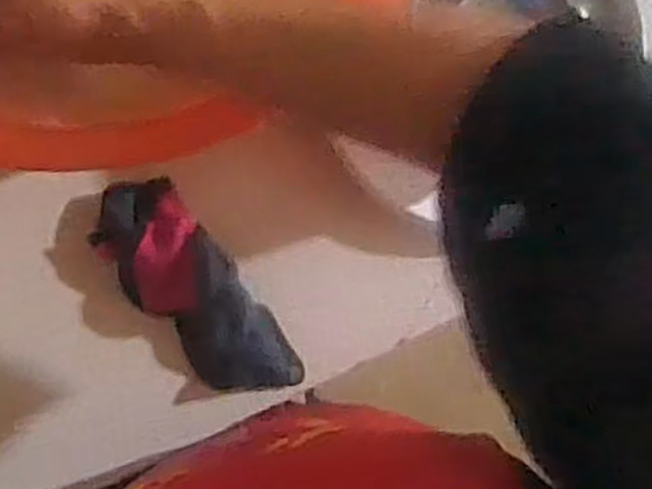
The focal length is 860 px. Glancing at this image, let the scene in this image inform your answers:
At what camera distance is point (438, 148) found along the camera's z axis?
0.35 metres

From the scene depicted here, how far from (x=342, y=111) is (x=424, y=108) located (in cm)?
4.0

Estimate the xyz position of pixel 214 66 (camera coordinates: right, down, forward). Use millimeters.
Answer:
(-49, -79, 380)

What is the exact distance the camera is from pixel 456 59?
33.1 centimetres

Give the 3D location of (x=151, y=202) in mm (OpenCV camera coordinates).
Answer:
(-111, -27, 549)

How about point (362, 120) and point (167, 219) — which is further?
point (167, 219)

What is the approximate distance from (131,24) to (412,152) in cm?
13.9

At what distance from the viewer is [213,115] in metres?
0.43

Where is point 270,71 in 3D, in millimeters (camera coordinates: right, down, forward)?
(-24, -75, 373)

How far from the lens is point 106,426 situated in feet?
1.80

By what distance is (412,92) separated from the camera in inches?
13.57

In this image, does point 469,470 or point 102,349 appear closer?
point 469,470

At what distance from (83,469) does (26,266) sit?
0.14m

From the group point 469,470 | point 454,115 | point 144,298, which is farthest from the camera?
point 144,298

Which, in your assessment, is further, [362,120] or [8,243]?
[8,243]

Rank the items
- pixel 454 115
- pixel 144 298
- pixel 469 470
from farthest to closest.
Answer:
pixel 144 298
pixel 454 115
pixel 469 470

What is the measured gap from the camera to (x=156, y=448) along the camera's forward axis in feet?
1.81

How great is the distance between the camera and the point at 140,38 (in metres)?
0.38

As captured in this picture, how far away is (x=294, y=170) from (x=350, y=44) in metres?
0.27

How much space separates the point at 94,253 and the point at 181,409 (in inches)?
4.54

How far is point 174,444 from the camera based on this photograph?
0.55 metres

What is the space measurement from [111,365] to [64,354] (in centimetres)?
3.1

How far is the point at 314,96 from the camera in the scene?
37.1 centimetres
